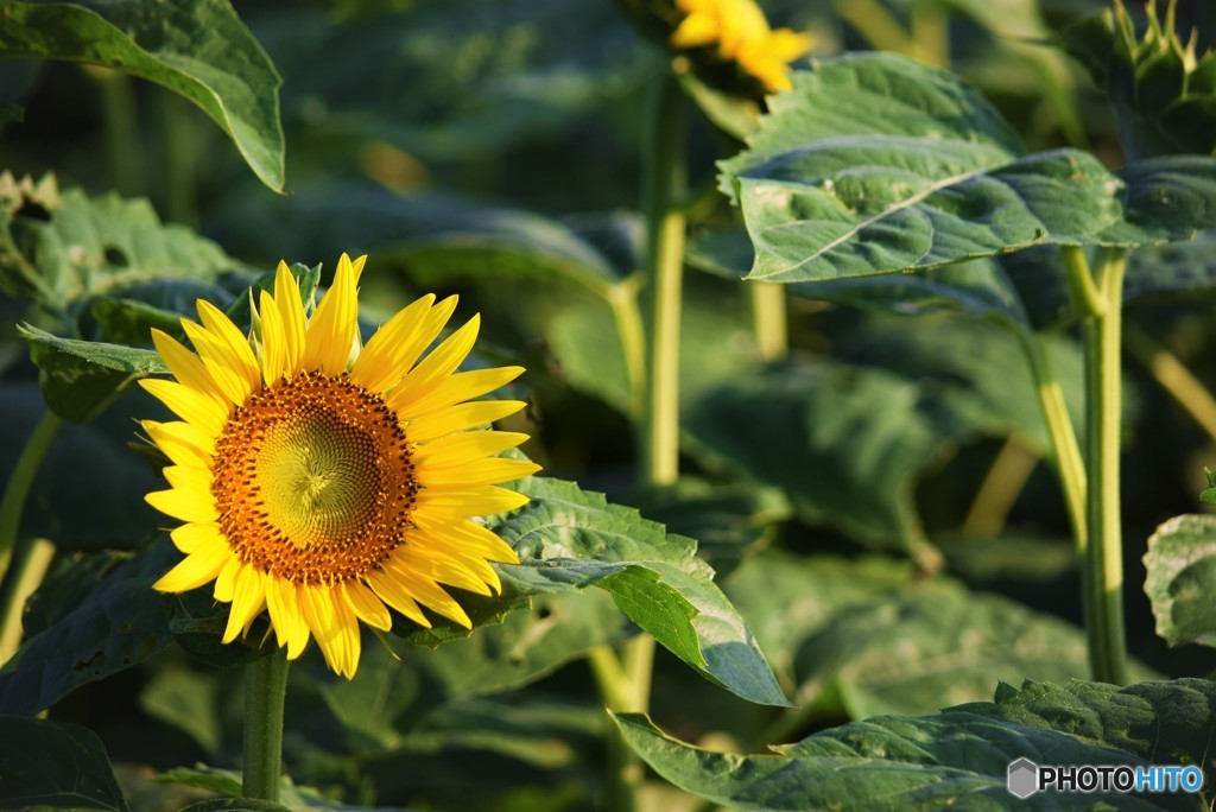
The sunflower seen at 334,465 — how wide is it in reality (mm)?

156 mm

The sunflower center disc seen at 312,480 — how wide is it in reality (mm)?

78 mm

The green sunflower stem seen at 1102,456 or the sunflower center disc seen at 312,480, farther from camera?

the green sunflower stem

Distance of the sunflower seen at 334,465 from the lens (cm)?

74.7 cm

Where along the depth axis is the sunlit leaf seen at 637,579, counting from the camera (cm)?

71.6 cm

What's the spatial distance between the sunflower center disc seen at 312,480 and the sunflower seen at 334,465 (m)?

0.010 m

